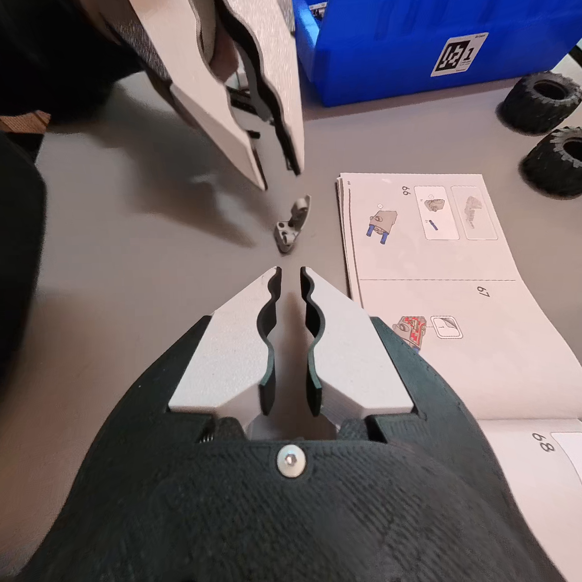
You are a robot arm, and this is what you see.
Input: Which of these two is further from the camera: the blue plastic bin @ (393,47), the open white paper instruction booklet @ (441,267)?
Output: the blue plastic bin
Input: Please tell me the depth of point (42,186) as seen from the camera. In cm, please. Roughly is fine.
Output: 21 cm
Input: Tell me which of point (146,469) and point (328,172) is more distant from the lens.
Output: point (328,172)
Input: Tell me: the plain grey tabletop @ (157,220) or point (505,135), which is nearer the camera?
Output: the plain grey tabletop @ (157,220)
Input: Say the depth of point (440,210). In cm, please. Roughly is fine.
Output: 20 cm
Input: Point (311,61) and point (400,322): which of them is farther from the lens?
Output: point (311,61)
